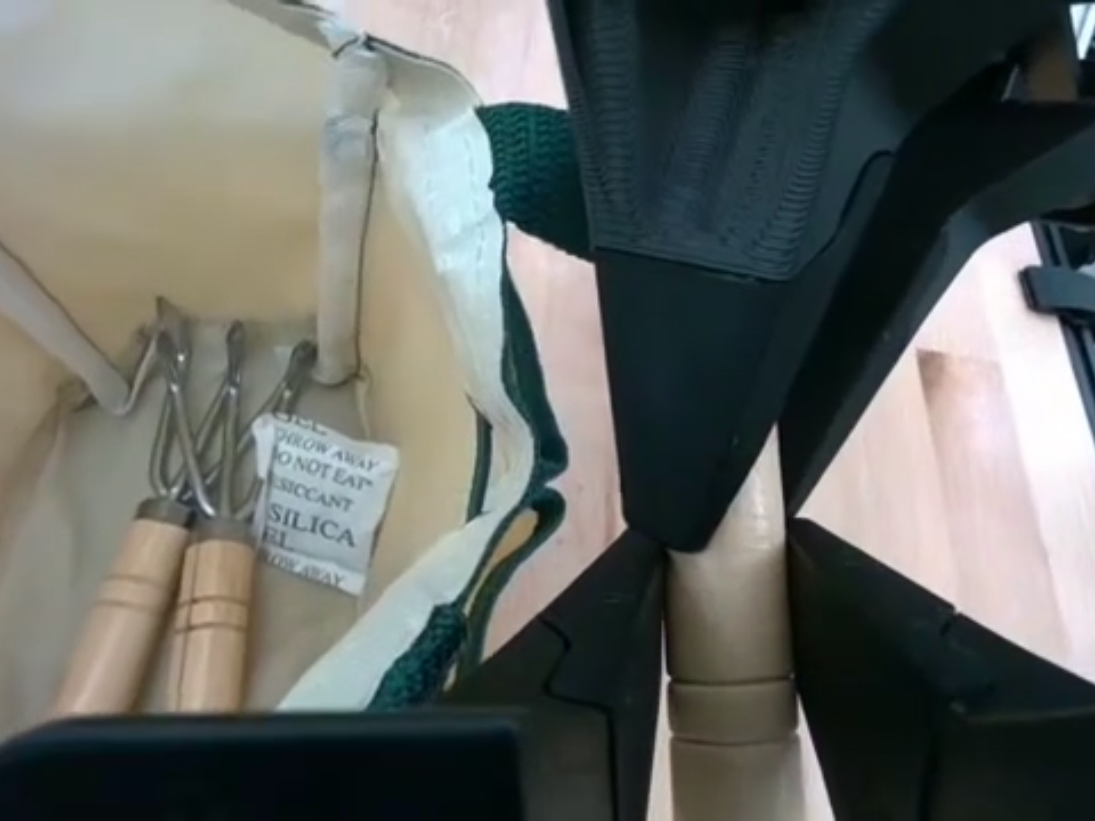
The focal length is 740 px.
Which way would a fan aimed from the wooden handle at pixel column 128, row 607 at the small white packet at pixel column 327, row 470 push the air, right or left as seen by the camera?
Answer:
Right
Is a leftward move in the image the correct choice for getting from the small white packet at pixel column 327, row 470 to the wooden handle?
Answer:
Yes
